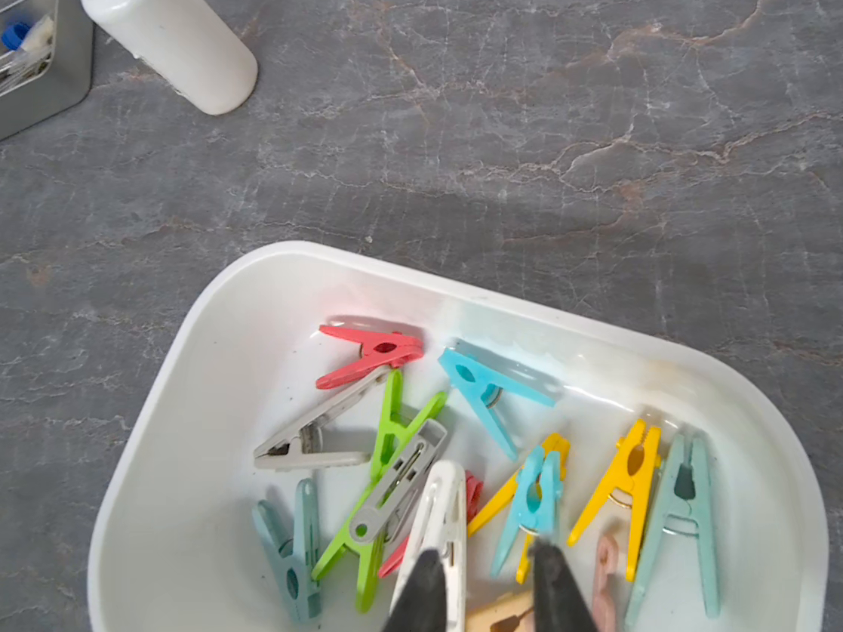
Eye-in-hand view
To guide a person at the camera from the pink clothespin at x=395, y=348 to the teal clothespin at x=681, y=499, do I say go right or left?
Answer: right
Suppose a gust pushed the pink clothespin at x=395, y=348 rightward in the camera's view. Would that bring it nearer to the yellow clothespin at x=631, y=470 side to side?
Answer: yes
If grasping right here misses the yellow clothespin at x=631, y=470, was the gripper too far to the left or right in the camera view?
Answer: left
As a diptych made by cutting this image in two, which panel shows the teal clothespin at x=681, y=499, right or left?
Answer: right
